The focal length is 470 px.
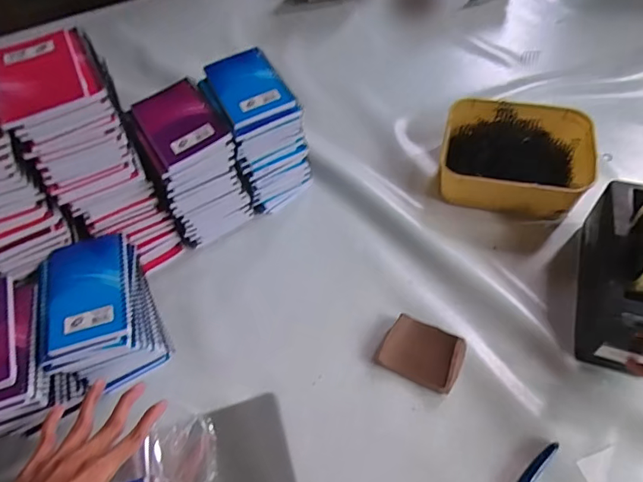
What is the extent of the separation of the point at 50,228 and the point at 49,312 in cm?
10.3

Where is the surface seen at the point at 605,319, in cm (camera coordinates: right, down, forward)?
(32.0, 8.9, 52.5)

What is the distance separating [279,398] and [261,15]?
32.83 inches

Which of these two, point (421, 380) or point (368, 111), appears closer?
point (421, 380)

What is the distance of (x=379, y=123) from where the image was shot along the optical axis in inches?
32.04

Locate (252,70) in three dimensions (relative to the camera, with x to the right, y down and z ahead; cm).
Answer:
(-9.3, -23.1, 63.3)

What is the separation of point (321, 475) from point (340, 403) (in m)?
0.077

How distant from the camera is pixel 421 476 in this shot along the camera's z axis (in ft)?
1.581

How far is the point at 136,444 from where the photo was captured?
429mm

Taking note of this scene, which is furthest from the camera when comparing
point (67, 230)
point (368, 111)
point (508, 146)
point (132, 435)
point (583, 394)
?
point (368, 111)

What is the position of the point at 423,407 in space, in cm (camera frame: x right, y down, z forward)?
(11.4, 18.6, 51.9)

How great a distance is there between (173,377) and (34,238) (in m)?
0.230

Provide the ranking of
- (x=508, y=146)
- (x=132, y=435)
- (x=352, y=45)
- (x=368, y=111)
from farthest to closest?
(x=352, y=45), (x=368, y=111), (x=508, y=146), (x=132, y=435)

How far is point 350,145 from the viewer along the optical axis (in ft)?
2.565

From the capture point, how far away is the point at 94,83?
49.0 cm

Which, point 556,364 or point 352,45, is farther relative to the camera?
point 352,45

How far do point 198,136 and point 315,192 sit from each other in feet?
0.718

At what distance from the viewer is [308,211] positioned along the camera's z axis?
69.3cm

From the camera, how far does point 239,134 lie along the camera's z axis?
1.893 ft

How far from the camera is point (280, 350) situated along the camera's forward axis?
575 millimetres

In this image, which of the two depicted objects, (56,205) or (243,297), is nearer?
(56,205)

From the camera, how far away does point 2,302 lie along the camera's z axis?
52.7 centimetres

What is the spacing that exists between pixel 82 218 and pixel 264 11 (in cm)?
67.9
